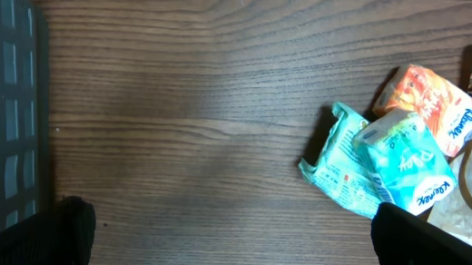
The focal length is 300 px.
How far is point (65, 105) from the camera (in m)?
0.262
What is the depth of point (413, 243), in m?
0.076
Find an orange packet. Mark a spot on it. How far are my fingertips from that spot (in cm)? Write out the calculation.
Where the fingertips would meet: pixel (228, 214), depth ≈ 9.5 cm
Orange packet: pixel (420, 92), depth ≈ 25.1 cm
Ahead = object depth - fingertip depth = 25.1 - 9.5 = 15.6 cm
Right of the fingertips ≈ 16.4 cm
Down from the fingertips ≈ -5.0 cm
Straight-line distance = √(ahead² + right² + down²) = √(15.6² + 16.4² + (-5.0)²) = 23.2 cm
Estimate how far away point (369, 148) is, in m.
0.220
